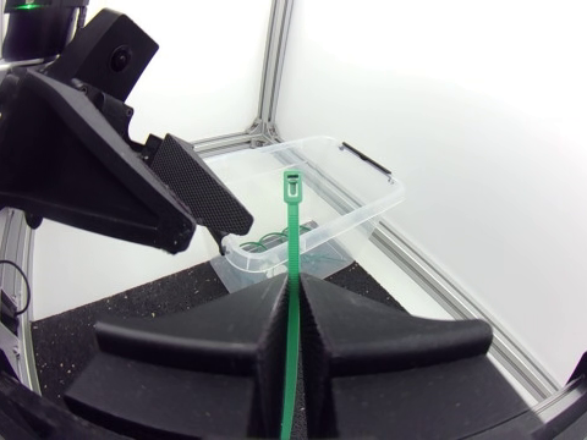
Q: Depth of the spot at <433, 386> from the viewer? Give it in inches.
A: 1.3 in.
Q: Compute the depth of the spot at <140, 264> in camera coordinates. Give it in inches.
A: 17.2 in, roughly.
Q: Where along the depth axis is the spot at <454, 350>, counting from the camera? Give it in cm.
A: That's 3.7 cm.
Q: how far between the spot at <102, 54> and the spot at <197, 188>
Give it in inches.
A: Looks like 3.8 in.
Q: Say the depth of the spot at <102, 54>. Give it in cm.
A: 10.0 cm or so.
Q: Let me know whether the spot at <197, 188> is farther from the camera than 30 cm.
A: No.
